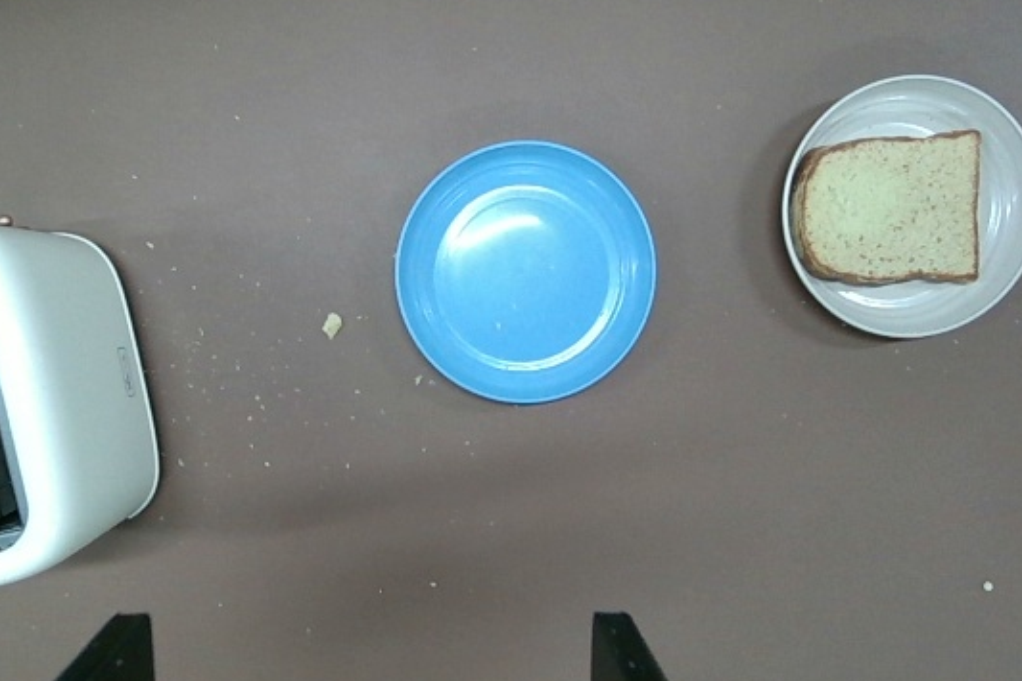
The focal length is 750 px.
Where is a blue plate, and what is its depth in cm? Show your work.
Location: (524, 261)
Endpoints: (395, 272), (654, 272)
Size in the image = 654 - 395 = 259 px
Actual size ~ 19.9 cm
Distance from the camera = focal length * actual size / size in the image = 750 * 19.9 / 259 = 57.6 cm
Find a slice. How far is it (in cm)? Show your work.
Location: (882, 206)
Endpoints: (792, 207), (976, 207)
Size in the image = 976 - 792 = 184 px
Actual size ~ 14.2 cm
Distance from the camera = focal length * actual size / size in the image = 750 * 14.2 / 184 = 57.9 cm
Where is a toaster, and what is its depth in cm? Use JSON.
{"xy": [8, 319], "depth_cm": 43.4}
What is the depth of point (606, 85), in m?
0.581
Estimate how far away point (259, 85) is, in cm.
58.0
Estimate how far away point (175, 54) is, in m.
0.579
